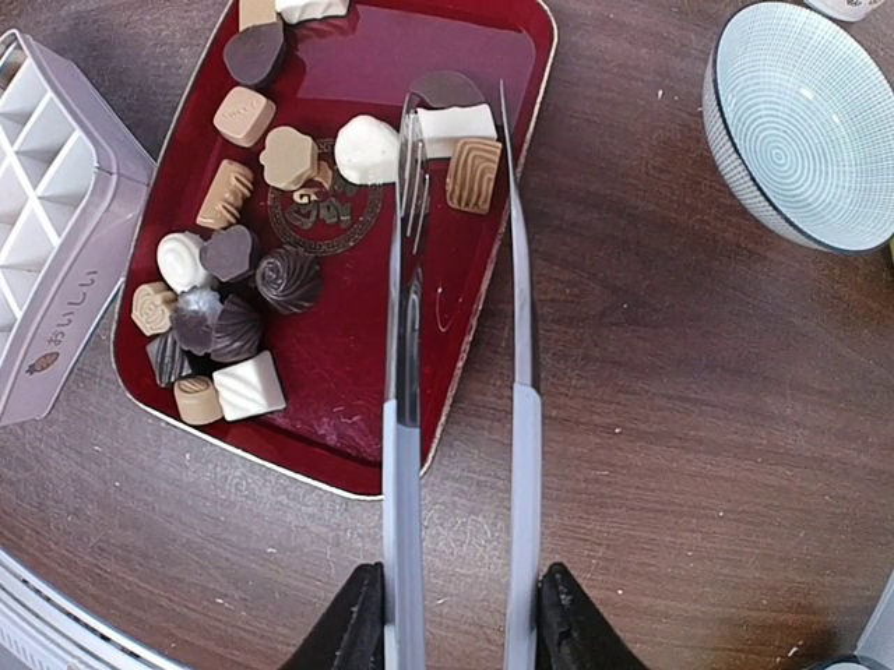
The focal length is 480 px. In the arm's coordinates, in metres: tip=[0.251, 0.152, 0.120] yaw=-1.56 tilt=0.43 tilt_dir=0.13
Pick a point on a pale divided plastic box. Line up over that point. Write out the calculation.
Pale divided plastic box: at (76, 173)
Going straight down, the gripper lands at: (475, 458)
Error right in the picture ≈ -0.192 m
Error up in the picture ≈ 0.138 m
Picture right, in the arm's axes = (cos(yaw), sin(yaw)) = (cos(-1.56), sin(-1.56)) = (0.011, -1.000)
Picture up, in the arm's axes = (-sin(yaw), cos(yaw)) = (1.000, 0.011)
Move = error right × picture right + error up × picture up = -0.192 × (0.011, -1.000) + 0.138 × (1.000, 0.011) = (0.136, 0.194) m
Goal = tip + move = (0.251, 0.152) + (0.136, 0.194) = (0.387, 0.346) m
Length of the move = √(0.136² + 0.194²) = 0.237 m
Lined up before the move (within 0.02 m)? 0.237 ≥ 0.02, so no
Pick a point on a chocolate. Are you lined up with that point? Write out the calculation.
Chocolate: at (289, 282)
Going straight down, the gripper lands at: (475, 458)
Error right in the picture ≈ -0.074 m
Error up in the picture ≈ 0.078 m
Picture right, in the arm's axes = (cos(yaw), sin(yaw)) = (cos(-1.56), sin(-1.56)) = (0.011, -1.000)
Picture up, in the arm's axes = (-sin(yaw), cos(yaw)) = (1.000, 0.011)
Move = error right × picture right + error up × picture up = -0.074 × (0.011, -1.000) + 0.078 × (1.000, 0.011) = (0.077, 0.075) m
Goal = tip + move = (0.251, 0.152) + (0.077, 0.075) = (0.328, 0.227) m
Length of the move = √(0.077² + 0.075²) = 0.107 m
Lined up (within 0.02 m)? 0.107 ≥ 0.02, so no
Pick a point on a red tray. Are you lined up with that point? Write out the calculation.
Red tray: at (352, 66)
Going straight down, the gripper lands at: (475, 458)
Error right in the picture ≈ -0.054 m
Error up in the picture ≈ 0.186 m
Picture right, in the arm's axes = (cos(yaw), sin(yaw)) = (cos(-1.56), sin(-1.56)) = (0.011, -1.000)
Picture up, in the arm's axes = (-sin(yaw), cos(yaw)) = (1.000, 0.011)
Move = error right × picture right + error up × picture up = -0.054 × (0.011, -1.000) + 0.186 × (1.000, 0.011) = (0.185, 0.056) m
Goal = tip + move = (0.251, 0.152) + (0.185, 0.056) = (0.436, 0.208) m
Length of the move = √(0.185² + 0.056²) = 0.193 m
Lined up (within 0.02 m)? 0.193 ≥ 0.02, so no
